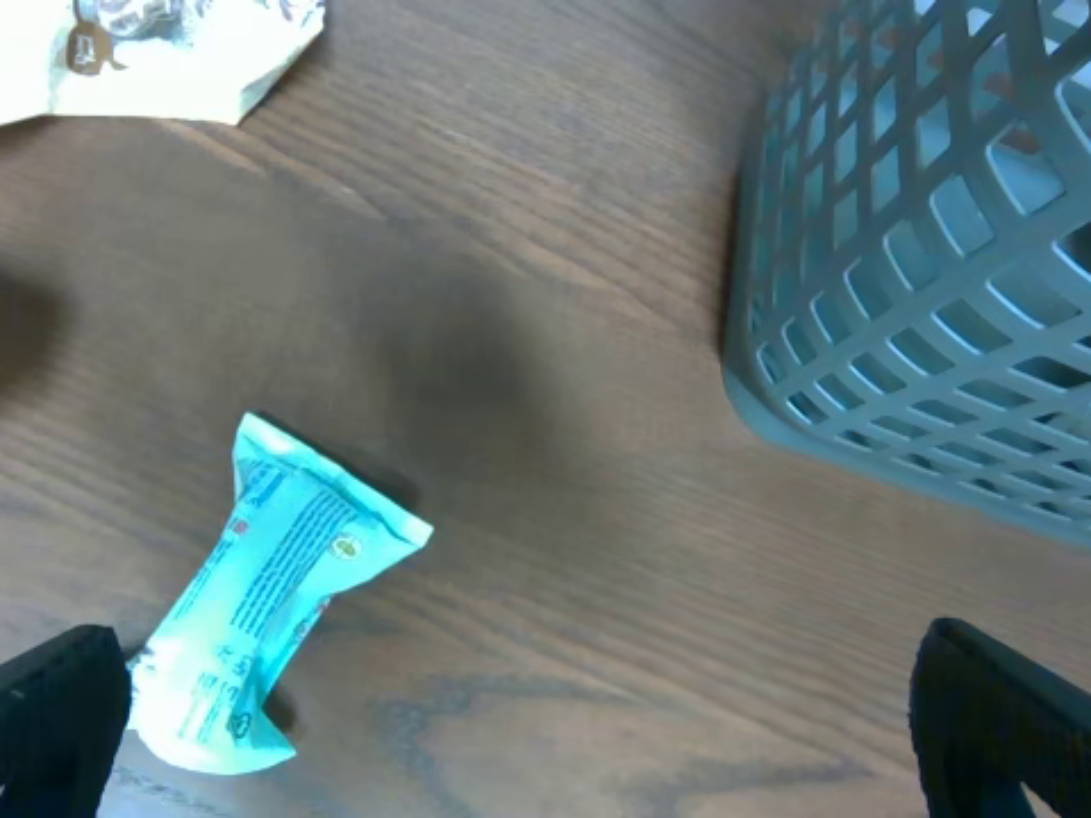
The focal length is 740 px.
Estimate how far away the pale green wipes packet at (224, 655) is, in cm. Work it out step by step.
Real size ≈ 11.3 cm
Endpoints: (161, 758), (341, 468)
Size in pixels = √((341 - 161)² + (758 - 468)²) = 341 px
Depth = focal length × real size / size in pixels = 740 × 11.3 / 341 = 24.5 cm
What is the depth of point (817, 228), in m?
0.296
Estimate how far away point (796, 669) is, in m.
0.329
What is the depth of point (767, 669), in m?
0.325
